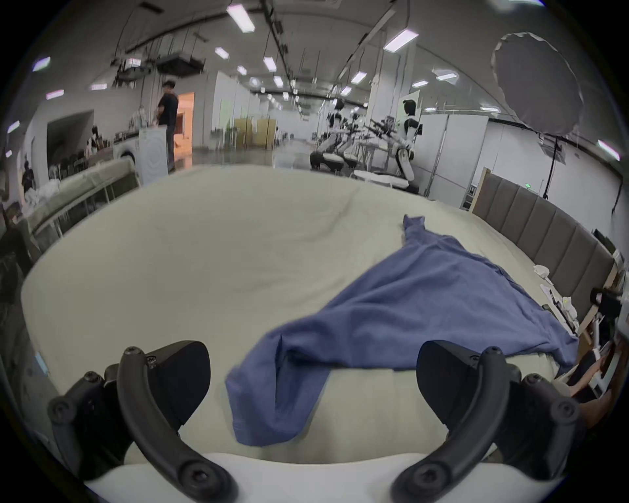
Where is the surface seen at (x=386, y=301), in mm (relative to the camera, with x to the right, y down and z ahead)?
(96, 66, 232)

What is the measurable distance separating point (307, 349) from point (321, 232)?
10.46 inches

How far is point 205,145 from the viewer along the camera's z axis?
5215 millimetres

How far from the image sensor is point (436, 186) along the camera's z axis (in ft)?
9.123

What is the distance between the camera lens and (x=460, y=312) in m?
0.234

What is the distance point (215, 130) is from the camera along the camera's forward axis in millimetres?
5088

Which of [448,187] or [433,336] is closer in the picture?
[433,336]

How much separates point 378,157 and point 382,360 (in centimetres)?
532.3

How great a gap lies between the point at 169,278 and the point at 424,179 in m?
4.072

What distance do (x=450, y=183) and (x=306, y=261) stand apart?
3285 millimetres

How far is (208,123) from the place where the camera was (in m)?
4.745

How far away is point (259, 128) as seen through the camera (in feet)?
19.814

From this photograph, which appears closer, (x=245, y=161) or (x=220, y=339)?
(x=220, y=339)

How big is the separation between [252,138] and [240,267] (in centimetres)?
786.1

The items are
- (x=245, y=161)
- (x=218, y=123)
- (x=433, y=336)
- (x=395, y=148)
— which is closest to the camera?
(x=433, y=336)

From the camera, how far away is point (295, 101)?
579.7 centimetres

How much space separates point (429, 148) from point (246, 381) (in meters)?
4.202

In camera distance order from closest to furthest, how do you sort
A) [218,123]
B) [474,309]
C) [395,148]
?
[474,309] < [395,148] < [218,123]

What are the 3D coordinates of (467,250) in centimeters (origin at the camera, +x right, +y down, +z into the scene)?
(48.1, -0.5, 45.7)

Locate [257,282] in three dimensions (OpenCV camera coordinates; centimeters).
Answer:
(-7.9, 4.3, 24.8)

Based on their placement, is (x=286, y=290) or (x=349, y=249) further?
(x=349, y=249)

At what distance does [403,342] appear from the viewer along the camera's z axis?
18.7 centimetres

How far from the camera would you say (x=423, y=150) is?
307.5cm
